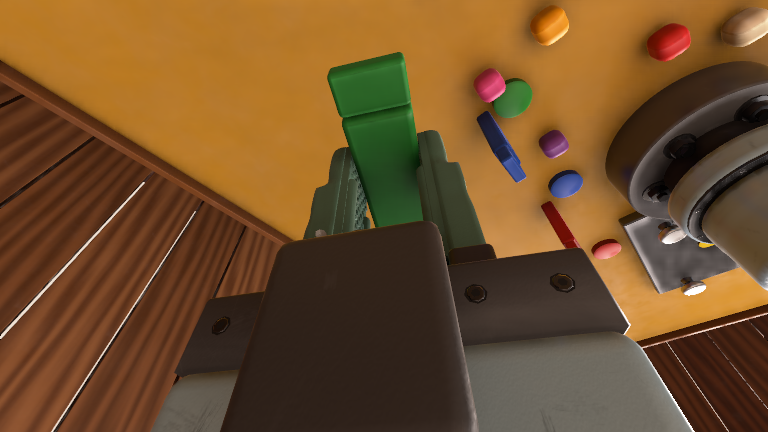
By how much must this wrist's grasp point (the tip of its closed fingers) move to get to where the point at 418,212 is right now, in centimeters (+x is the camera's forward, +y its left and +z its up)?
(0.4, -1.5, -2.5)

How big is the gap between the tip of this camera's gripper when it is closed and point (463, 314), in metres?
0.104

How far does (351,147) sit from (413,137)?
0.088ft

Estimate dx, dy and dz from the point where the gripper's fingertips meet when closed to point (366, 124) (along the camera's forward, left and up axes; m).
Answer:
(-0.029, 0.010, 0.011)

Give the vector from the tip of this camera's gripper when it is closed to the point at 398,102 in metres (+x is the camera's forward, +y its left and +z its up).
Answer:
(-0.033, -0.003, 0.018)

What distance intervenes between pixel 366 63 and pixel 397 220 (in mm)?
77

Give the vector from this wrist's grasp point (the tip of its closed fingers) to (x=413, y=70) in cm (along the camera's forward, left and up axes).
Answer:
(13.2, -2.4, 10.8)

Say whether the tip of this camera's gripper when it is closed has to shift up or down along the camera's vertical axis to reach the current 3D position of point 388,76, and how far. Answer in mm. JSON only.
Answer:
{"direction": "up", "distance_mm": 26}

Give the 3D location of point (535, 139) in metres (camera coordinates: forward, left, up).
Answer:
(0.337, -0.164, 0.083)

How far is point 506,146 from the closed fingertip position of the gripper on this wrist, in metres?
0.153

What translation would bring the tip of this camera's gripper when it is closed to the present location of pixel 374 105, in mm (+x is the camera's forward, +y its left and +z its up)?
(-32, 7, 17)

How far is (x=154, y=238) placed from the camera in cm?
98.6

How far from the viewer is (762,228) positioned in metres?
0.229

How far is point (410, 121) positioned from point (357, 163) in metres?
0.030

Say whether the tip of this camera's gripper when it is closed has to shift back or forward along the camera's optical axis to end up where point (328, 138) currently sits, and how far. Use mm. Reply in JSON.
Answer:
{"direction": "forward", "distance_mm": 178}

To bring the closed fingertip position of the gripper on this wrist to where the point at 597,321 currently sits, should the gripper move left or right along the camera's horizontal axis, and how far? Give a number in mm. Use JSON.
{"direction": "right", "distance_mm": 37}

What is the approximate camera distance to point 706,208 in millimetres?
273

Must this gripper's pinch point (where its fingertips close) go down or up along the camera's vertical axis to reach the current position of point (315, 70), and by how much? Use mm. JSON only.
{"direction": "up", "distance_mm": 108}

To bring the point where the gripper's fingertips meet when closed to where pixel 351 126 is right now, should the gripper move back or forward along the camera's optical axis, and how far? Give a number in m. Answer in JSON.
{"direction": "back", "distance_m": 0.028}

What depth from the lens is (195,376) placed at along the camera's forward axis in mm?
68
